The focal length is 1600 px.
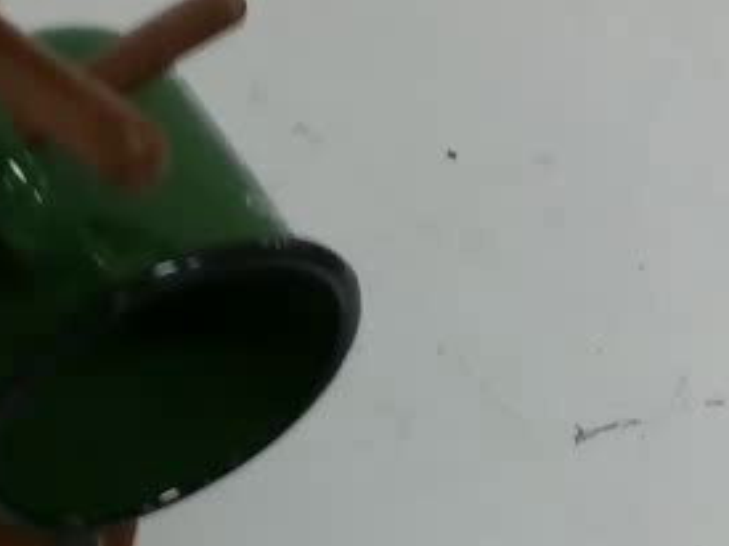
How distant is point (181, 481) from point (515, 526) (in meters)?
0.13

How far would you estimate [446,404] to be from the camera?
1.487 ft

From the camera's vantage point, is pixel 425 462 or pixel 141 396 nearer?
pixel 141 396

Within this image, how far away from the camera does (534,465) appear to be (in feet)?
1.47

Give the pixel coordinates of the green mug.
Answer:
(133,337)

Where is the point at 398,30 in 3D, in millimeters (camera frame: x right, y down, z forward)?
(11, -79, 537)

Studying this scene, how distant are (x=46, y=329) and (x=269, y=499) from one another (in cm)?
15.1

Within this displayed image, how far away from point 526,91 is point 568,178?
0.04 meters

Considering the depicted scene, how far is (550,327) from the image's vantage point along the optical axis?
0.48m

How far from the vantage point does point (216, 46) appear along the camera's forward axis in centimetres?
51.1

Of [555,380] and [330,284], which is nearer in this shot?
[330,284]

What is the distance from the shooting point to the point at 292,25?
0.53 metres

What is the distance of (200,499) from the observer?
16.26 inches

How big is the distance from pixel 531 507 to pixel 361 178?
0.12m

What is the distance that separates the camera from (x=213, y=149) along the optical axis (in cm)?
30.3

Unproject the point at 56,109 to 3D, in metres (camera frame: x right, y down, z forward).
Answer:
(-0.041, -0.022, 0.213)

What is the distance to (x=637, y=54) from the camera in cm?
56.1

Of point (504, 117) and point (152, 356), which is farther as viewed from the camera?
point (504, 117)
